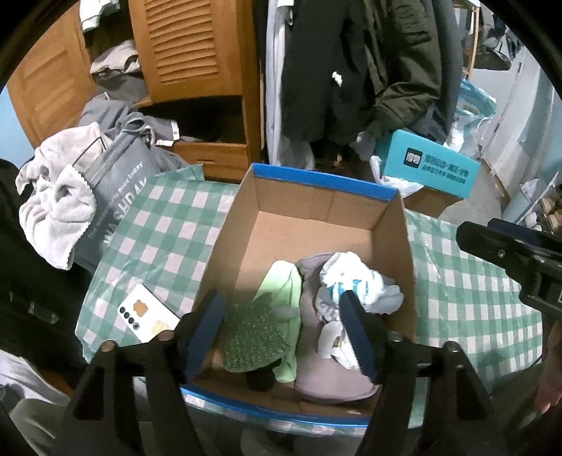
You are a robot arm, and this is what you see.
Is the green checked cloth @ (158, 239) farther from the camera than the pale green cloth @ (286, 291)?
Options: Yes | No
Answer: Yes
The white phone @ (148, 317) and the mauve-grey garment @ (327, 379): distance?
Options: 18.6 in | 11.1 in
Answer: 11.1 in
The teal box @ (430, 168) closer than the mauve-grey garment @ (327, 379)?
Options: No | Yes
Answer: No
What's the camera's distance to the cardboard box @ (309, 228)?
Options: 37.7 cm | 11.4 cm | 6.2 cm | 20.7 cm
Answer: 37.7 cm
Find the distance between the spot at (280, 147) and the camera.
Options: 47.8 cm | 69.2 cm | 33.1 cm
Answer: 69.2 cm
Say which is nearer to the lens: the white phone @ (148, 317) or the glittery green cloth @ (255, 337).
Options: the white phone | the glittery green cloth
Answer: the glittery green cloth
